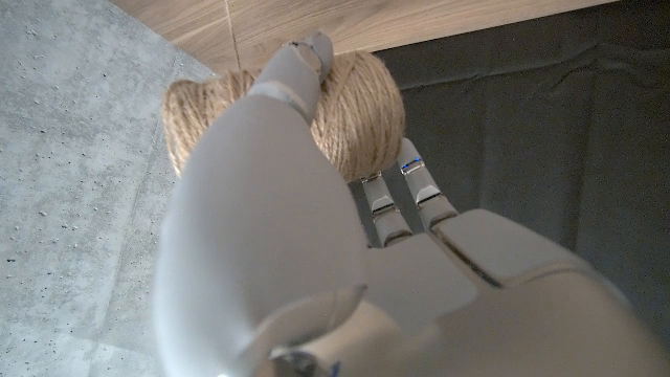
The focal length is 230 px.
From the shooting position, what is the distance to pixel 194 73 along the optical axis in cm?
70.8

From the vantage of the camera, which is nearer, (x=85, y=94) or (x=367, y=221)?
(x=367, y=221)

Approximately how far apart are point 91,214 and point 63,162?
11.9 centimetres

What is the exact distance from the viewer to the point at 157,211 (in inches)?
26.58

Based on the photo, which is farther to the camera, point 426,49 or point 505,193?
point 426,49

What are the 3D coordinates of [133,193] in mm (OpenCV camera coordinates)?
(-526, -4, 624)

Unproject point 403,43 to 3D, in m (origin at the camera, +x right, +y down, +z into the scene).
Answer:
(0.137, -0.257, 0.431)

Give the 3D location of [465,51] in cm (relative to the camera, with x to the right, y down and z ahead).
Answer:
(21.5, -20.8, 36.9)

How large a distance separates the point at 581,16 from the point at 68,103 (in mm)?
926

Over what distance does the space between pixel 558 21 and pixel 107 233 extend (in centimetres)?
96.4

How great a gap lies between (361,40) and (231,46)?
0.34 m

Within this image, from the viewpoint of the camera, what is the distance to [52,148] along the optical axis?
504 millimetres

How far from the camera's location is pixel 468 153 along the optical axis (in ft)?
1.10

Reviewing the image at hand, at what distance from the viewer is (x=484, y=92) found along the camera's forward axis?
0.34 metres

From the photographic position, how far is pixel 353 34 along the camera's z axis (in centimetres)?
44.2

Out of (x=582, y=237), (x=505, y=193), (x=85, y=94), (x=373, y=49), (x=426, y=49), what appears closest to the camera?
(x=582, y=237)

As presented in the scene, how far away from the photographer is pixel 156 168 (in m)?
0.66

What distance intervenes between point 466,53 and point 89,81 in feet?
2.58

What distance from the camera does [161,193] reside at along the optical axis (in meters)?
0.68

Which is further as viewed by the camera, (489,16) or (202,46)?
(202,46)

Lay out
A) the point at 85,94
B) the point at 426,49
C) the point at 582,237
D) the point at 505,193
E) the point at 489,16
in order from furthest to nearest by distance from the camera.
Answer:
the point at 85,94, the point at 426,49, the point at 489,16, the point at 505,193, the point at 582,237

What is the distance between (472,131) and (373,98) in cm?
29.7

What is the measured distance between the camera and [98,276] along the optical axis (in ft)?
1.94
